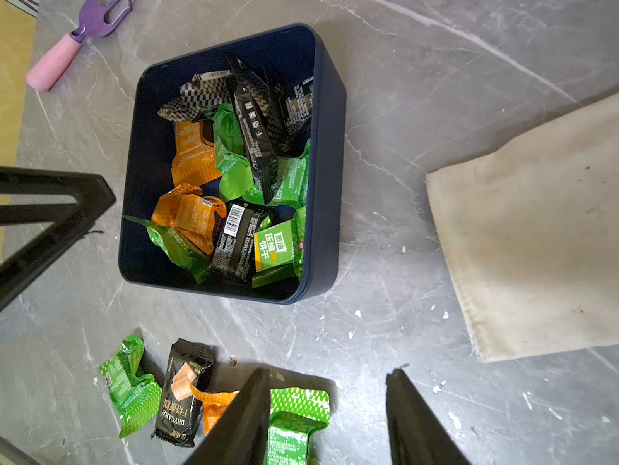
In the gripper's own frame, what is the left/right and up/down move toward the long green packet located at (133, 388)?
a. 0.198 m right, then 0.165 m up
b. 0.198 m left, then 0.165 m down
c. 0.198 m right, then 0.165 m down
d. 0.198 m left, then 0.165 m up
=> b. 0.198 m left, then 0.165 m down
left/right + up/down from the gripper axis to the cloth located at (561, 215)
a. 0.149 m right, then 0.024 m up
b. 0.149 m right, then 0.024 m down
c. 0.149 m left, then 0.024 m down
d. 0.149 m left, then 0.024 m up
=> a. 0.149 m right, then 0.024 m up
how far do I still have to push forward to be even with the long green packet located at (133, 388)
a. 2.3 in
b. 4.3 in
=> b. 4.3 in
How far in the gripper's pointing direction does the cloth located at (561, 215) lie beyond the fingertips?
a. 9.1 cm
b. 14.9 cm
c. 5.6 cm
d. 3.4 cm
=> a. 9.1 cm
